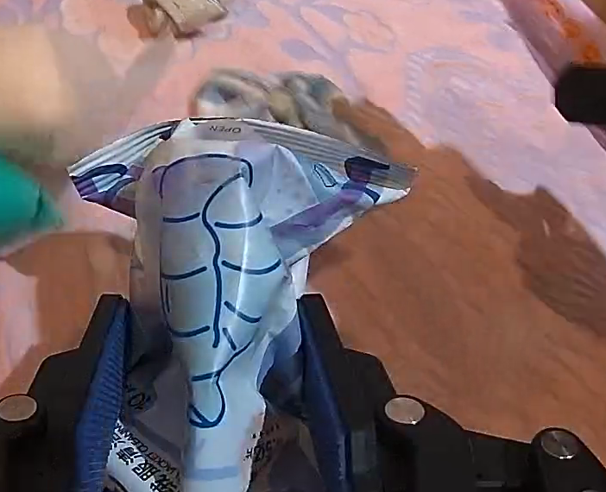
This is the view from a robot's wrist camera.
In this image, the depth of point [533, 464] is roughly 76 mm.
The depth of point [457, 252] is 206 mm.
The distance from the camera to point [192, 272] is 97 mm.
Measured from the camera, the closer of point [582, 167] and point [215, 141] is point [215, 141].
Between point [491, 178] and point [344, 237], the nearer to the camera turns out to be point [344, 237].
